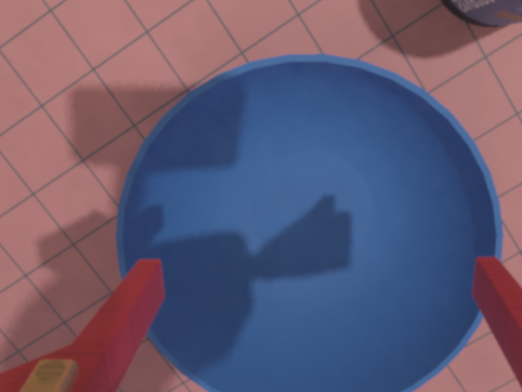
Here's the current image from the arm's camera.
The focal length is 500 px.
how far left-right is the spot at pixel (365, 222) relative to the hand
Answer in centimeters. Roughly is fine. Number only. Use signs: + is right.
3

Report the horizontal and vertical correction that brings the gripper in line with the spot at pixel (186, 379). Answer in centimeters. Roughly is fine. Number only. Positive means right and down.
(-8, 15)

Check whether the bowl at (310, 235) sits less than 10 centimetres away from the jaw tips.
no

How far forward of the tool tip is the spot at pixel (114, 100), along the tool axis? Answer in centimeters. Roughly is fine. Number only.
15

Relative to the gripper, how far over to the left or right is the spot at pixel (114, 100)? Answer in centimeters. Roughly is fine. Number only. Count right as positive.
-11

Ignoring left-right and up-down, how far ahead of the fingers along the gripper's pointing direction is the spot at pixel (186, 379)? Answer in centimeters. Roughly is fine. Number only.
13

What is the remaining forward travel for the fingers to reach the spot at pixel (365, 222)? Answer in centimeters. Roughly is fine. Number only.
14

